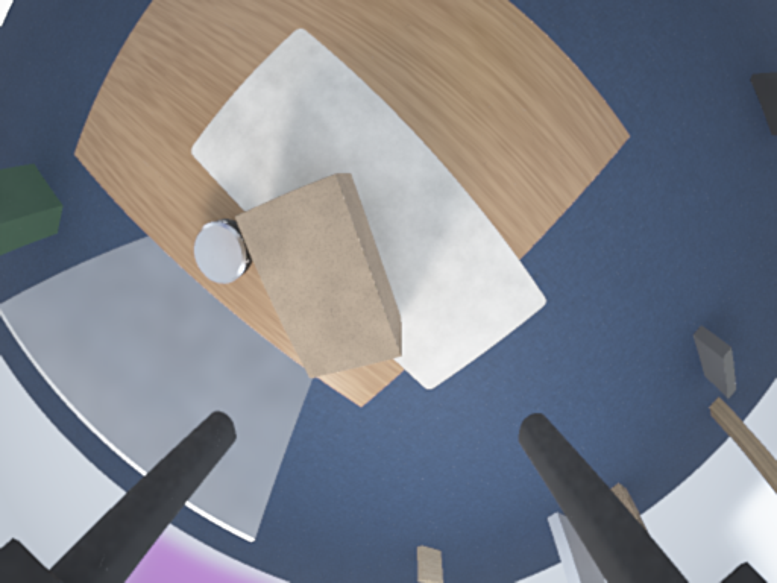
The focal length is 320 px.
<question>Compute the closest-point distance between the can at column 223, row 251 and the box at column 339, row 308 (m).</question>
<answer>0.041 meters.</answer>
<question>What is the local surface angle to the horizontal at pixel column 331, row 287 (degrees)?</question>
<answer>0 degrees.</answer>
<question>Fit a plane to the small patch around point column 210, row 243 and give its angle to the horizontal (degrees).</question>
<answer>0 degrees.</answer>
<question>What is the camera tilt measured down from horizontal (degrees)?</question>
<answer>69 degrees.</answer>
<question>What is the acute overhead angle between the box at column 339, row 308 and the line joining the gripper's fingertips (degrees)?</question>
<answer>72 degrees.</answer>
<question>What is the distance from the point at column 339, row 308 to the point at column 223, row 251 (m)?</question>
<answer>0.183 meters.</answer>
